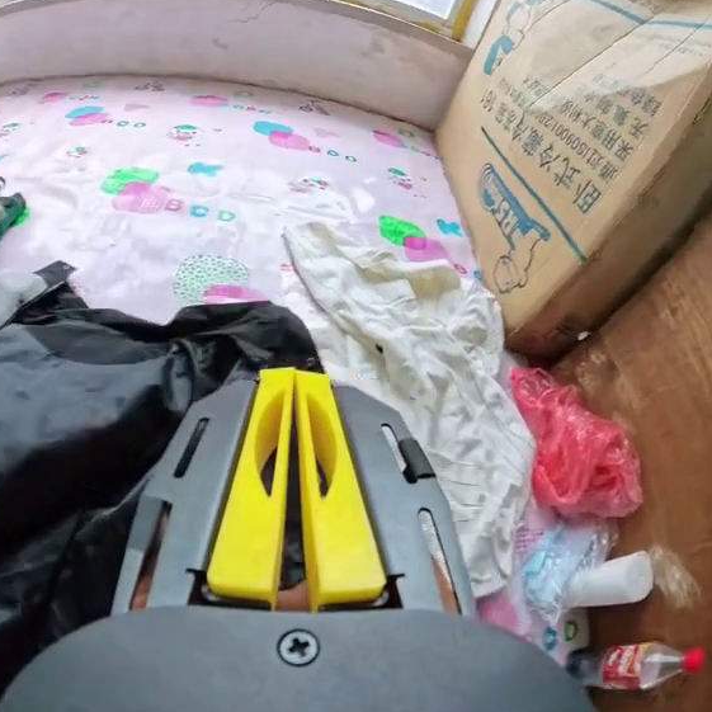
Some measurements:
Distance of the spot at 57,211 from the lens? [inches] 25.0 in
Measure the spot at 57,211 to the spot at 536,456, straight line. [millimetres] 1243 mm
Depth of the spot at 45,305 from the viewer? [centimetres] 45.4 cm
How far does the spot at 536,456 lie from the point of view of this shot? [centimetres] 67.7 cm
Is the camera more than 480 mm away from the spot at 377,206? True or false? true
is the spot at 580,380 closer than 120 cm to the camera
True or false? true
